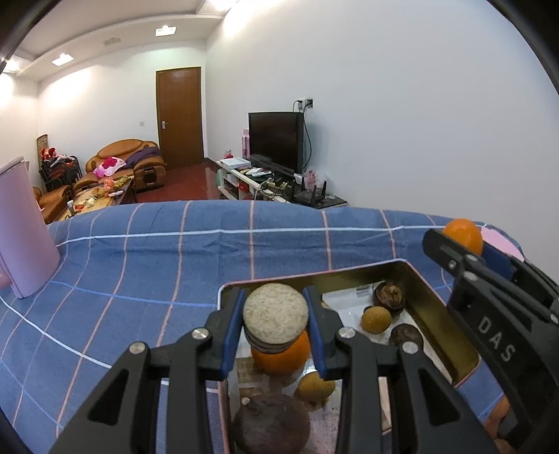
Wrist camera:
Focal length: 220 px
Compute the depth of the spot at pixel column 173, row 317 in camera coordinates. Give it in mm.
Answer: approximately 194 mm
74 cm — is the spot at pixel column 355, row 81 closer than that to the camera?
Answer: no
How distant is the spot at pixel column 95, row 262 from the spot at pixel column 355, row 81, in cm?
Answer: approximately 140.9 cm
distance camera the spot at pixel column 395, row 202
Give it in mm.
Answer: approximately 1010 mm
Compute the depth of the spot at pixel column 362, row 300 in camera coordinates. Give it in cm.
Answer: approximately 21.5 cm
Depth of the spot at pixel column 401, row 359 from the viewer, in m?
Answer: approximately 0.058 m
